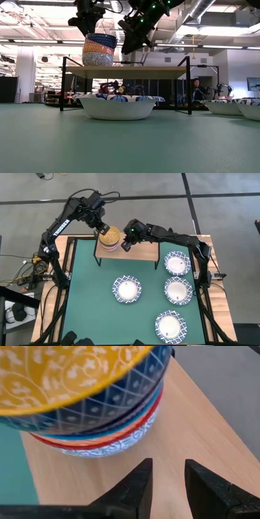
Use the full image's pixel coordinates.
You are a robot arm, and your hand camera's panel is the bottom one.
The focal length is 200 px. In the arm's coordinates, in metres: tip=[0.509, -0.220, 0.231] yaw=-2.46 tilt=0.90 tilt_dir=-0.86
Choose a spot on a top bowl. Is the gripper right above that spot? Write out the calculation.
Top bowl: pixel (46, 360)
Spot straight below the gripper: (166, 488)
Gap right in the image ≈ -0.089 m
Gap up in the image ≈ 0.081 m
Image right, in the arm's axes = (cos(yaw), sin(yaw)) = (cos(-2.46), sin(-2.46)) = (-0.777, -0.630)
Image up, in the arm's axes = (-sin(yaw), cos(yaw)) = (0.630, -0.777)
Move = gap right * image right + gap up * image up = -0.089 * (-0.777, -0.630) + 0.081 * (0.630, -0.777) = (0.120, -0.007) m
New position = tip + move = (0.509, -0.220) + (0.120, -0.007) = (0.629, -0.227) m
Length of the move = sqrt(0.120^2 + (-0.007)^2) = 0.120 m
Lined up (within 0.02 m)? 0.120 >= 0.02, so no
